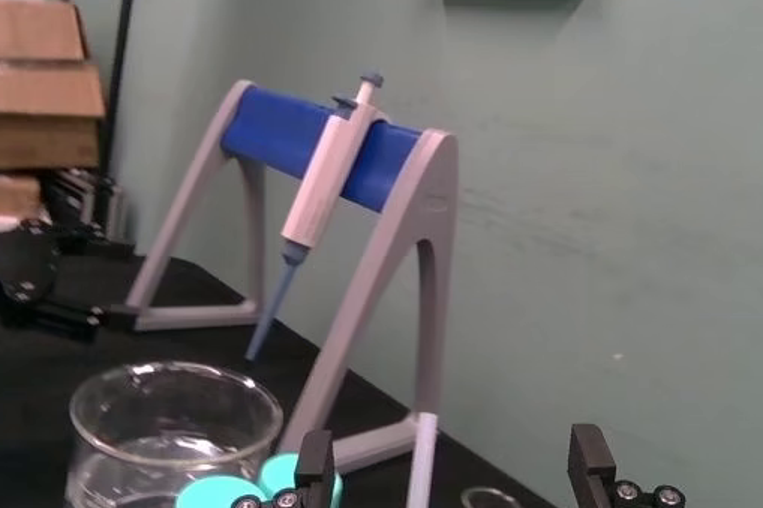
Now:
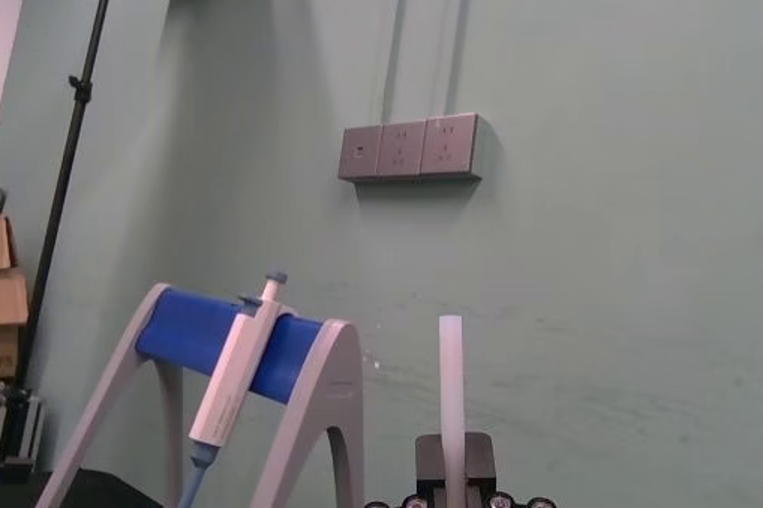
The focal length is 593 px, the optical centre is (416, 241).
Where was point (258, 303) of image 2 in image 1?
[353, 105]
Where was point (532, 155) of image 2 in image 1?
out of view
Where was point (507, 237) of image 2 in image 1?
[610, 59]
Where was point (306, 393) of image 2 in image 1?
[402, 202]
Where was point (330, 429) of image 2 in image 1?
[420, 242]
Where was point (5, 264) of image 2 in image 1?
[78, 55]
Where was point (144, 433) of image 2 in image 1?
[219, 230]
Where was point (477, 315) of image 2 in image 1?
[565, 142]
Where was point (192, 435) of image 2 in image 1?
[285, 233]
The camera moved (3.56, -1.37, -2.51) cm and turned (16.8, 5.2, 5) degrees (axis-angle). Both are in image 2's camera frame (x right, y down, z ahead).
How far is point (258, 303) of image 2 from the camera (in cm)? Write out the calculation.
Match in image 1: (353, 105)
Lens distortion: small
Corrected for the turn = (353, 105) rotated by (-16.8, -5.2, -5) degrees = (296, 289)
Parallax in x = 296 - 258 = 38 px
Pixels from centre = 296 - 416 = -120 px
Depth = (focal length * move right - pixels from centre * move ahead) / parallax = (593 * 3.56 - (-120) * (-2.51)) / 38 = (2111.08 - 301.2) / 38 = 1809.88 / 38 = 47.6 cm
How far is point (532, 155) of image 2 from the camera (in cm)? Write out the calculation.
Match in image 1: out of view, so can't triangulate
Depth by eye ≈ 79.9 cm
